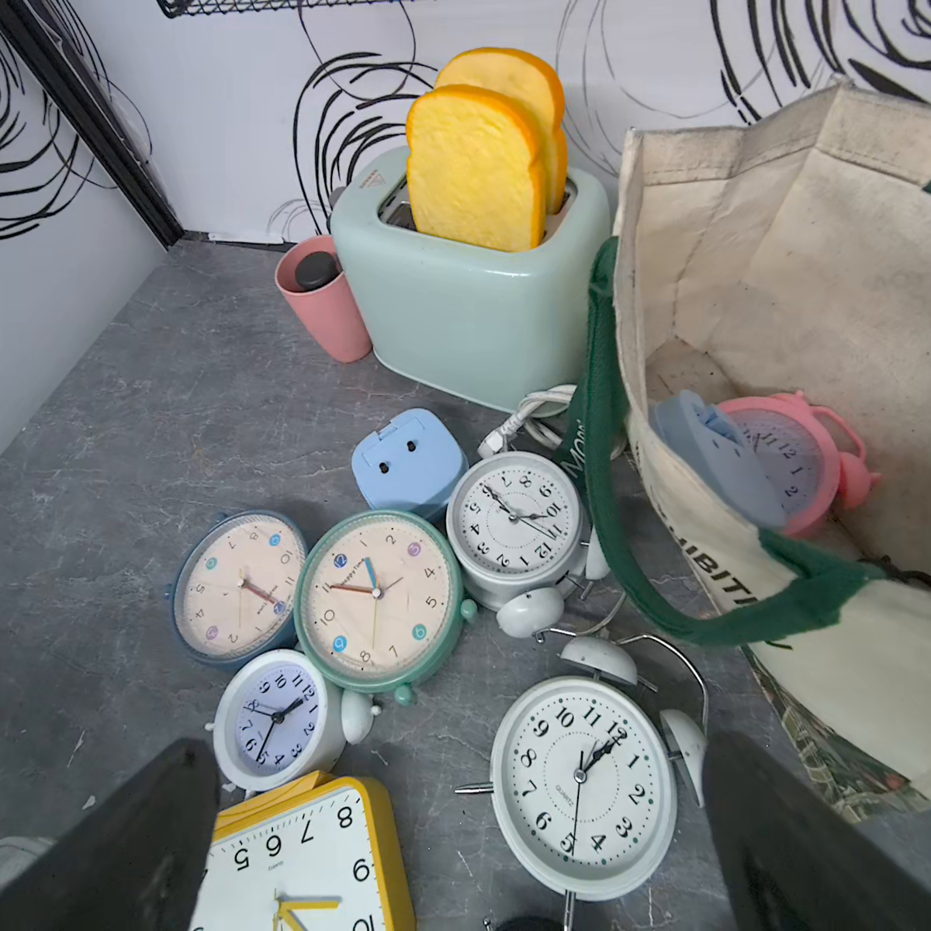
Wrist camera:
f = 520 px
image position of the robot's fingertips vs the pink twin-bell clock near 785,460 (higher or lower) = Lower.
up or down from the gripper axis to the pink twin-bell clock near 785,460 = Down.
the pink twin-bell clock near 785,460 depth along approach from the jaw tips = 27.5 cm.
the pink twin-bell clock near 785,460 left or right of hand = Right.
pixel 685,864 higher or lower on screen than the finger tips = Lower.
